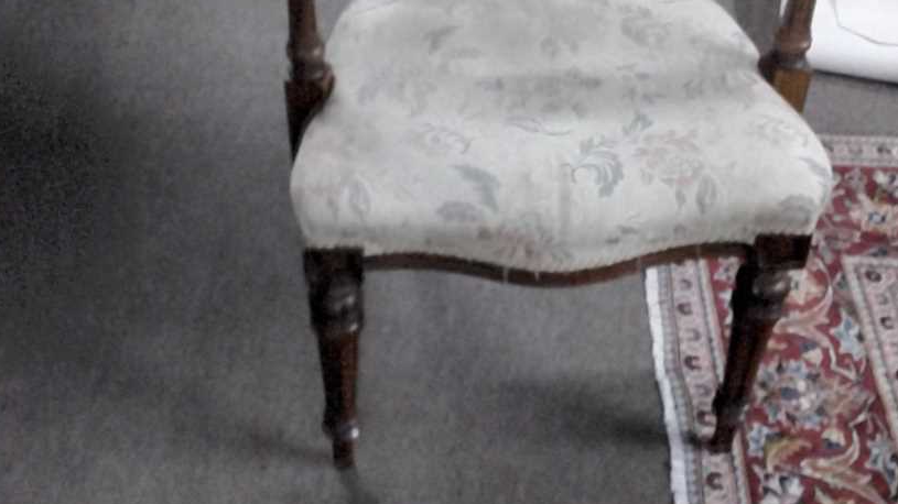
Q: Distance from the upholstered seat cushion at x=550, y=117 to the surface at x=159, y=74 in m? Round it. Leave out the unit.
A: 1.0
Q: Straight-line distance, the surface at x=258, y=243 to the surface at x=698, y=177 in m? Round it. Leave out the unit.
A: 0.8
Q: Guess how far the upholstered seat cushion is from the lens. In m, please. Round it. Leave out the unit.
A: 1.6
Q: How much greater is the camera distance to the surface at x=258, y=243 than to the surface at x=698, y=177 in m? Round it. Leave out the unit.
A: 0.6
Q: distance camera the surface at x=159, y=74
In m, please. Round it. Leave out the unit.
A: 2.5
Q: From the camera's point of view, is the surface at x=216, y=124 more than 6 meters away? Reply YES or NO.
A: NO
